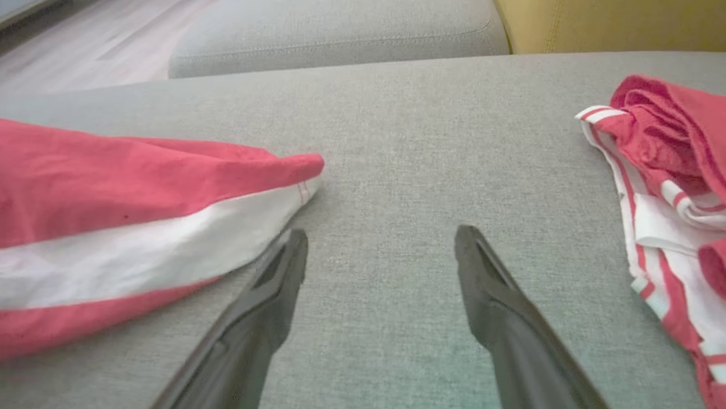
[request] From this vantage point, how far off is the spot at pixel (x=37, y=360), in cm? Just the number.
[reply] 18.0
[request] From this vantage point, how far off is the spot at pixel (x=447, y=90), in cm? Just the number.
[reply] 30.8
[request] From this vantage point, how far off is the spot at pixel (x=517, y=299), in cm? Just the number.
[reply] 7.7
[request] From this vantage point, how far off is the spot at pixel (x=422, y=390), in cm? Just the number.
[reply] 14.6
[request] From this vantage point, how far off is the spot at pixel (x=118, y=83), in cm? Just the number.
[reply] 142.5
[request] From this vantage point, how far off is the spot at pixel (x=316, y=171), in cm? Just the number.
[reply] 21.4
